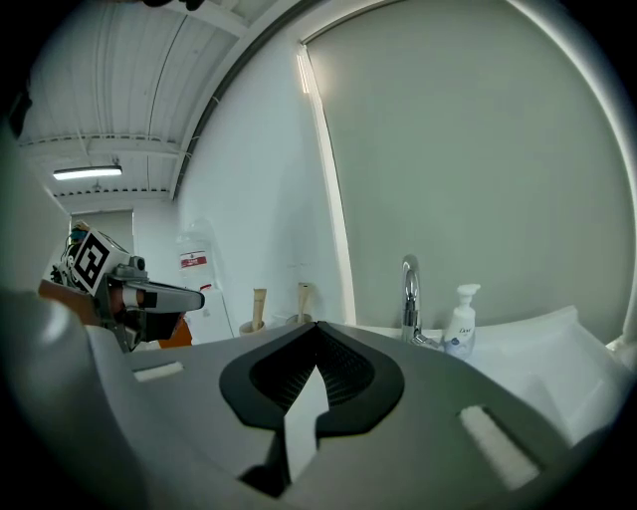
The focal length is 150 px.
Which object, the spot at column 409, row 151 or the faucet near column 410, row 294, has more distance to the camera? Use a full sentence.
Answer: Looking at the spot at column 409, row 151 and the faucet near column 410, row 294, the one further back is the spot at column 409, row 151.
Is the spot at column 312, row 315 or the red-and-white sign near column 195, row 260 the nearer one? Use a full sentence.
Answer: The nearer to the camera, of the spot at column 312, row 315 and the red-and-white sign near column 195, row 260, is the spot at column 312, row 315.
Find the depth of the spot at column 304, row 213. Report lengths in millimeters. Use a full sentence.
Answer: The distance between the lens and the spot at column 304, row 213 is 477 mm.
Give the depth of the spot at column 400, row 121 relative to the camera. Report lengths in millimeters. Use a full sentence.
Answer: The distance between the lens and the spot at column 400, row 121 is 396 mm.
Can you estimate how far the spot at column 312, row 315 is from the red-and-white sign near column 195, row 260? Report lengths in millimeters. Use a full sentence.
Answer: The estimated distance from the spot at column 312, row 315 to the red-and-white sign near column 195, row 260 is 1004 mm.
